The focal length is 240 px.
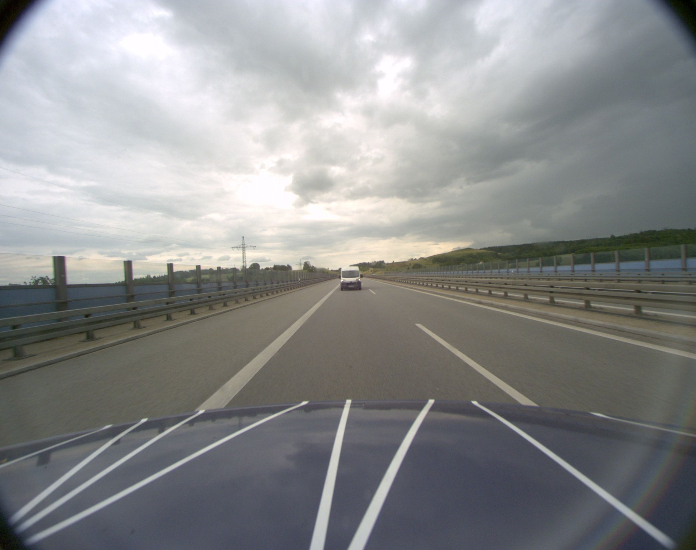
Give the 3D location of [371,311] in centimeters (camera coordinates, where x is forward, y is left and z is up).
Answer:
(1075, -98, -147)

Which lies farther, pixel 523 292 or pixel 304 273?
pixel 304 273

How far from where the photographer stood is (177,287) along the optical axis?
11021mm

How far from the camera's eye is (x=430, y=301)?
13211 millimetres

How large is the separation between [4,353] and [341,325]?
7041 millimetres

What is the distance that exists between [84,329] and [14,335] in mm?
1046

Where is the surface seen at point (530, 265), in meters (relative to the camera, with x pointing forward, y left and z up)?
(30.25, -22.45, 1.50)

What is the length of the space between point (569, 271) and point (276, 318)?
2953cm

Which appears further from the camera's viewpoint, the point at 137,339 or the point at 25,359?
the point at 137,339

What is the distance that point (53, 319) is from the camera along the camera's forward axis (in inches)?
253

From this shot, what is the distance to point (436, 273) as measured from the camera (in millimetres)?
59925

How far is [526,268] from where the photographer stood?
102 feet

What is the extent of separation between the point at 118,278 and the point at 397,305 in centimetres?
1109

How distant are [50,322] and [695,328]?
14.0 meters

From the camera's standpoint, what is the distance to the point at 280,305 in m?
14.1

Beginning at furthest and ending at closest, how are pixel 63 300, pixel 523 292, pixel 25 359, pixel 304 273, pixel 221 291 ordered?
pixel 304 273 → pixel 221 291 → pixel 523 292 → pixel 63 300 → pixel 25 359

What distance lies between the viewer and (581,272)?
22199 mm

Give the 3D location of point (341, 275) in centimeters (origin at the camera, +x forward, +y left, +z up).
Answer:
(2454, 77, 22)

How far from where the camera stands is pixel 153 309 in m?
8.11

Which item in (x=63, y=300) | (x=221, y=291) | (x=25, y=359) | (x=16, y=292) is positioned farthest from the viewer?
(x=221, y=291)

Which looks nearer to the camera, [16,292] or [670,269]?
[16,292]

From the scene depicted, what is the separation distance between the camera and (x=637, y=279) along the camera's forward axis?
18.0m

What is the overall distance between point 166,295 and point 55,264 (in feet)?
12.6
